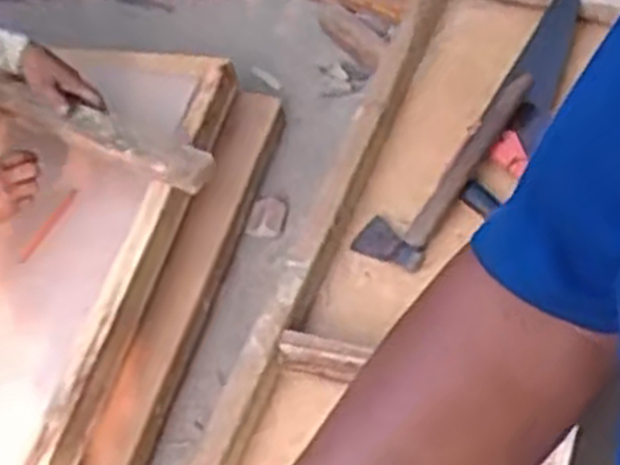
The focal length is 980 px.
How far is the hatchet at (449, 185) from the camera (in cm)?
133.1
